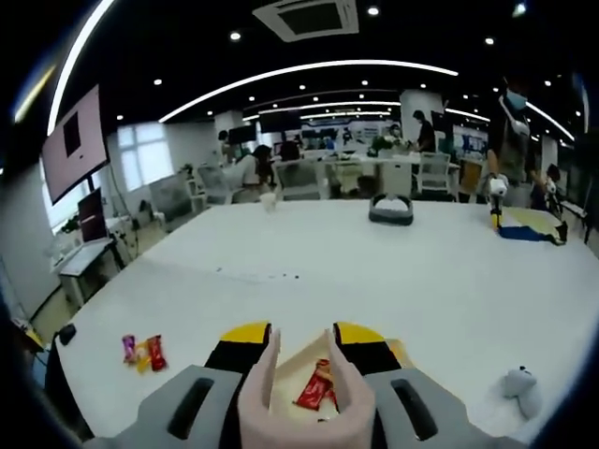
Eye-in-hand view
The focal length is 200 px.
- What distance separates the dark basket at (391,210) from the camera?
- 644 millimetres.
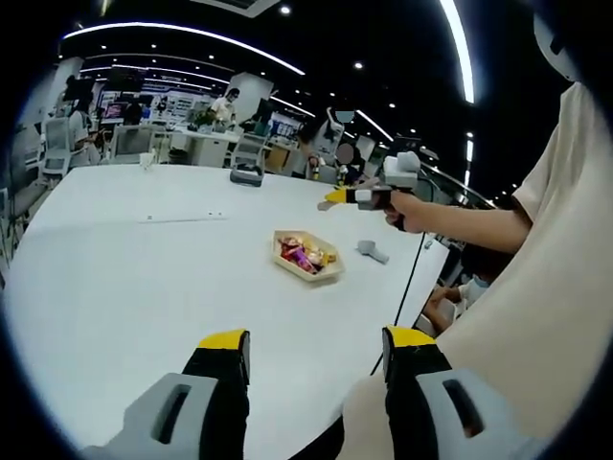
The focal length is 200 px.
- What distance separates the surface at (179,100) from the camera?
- 3775 millimetres.
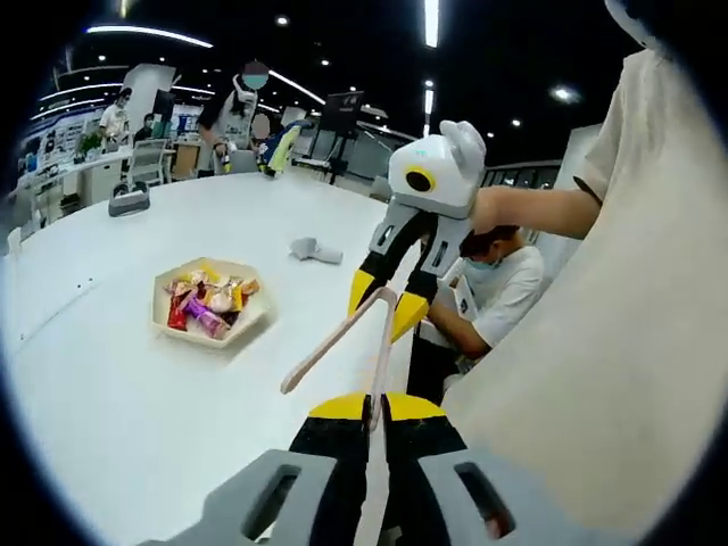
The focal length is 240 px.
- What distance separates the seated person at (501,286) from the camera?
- 659 millimetres.
